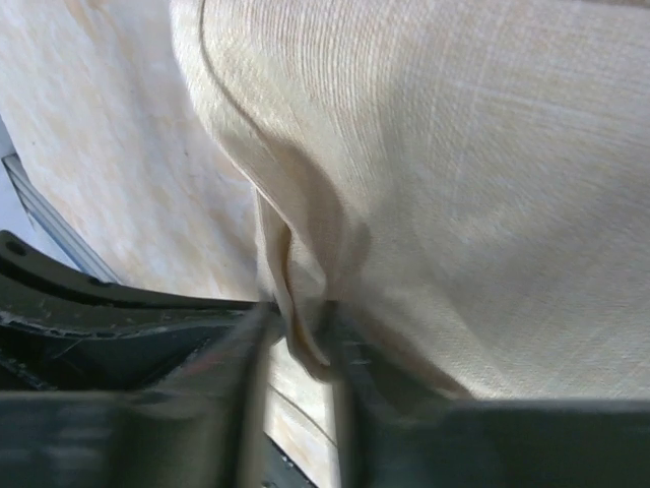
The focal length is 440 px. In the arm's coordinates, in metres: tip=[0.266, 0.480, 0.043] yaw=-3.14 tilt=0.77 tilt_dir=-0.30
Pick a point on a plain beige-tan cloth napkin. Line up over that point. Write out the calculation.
Plain beige-tan cloth napkin: pixel (483, 146)
Where the gripper would land: (300, 307)
Gap right in the image ≈ 0.041 m
Gap up in the image ≈ 0.067 m
Image right, in the arm's axes = (cos(yaw), sin(yaw)) = (cos(-3.14), sin(-3.14)) = (-1.000, -0.002)
Image up, in the arm's axes = (-sin(yaw), cos(yaw)) = (0.002, -1.000)
Move = gap right * image right + gap up * image up = 0.041 * (-1.000, -0.002) + 0.067 * (0.002, -1.000) = (-0.041, -0.067) m
Target = tip + move = (0.266, 0.480) + (-0.041, -0.067) = (0.225, 0.413) m
Length of the move = sqrt((-0.041)^2 + (-0.067)^2) = 0.079 m
Already lined up (within 0.02 m)? 0.079 >= 0.02, so no
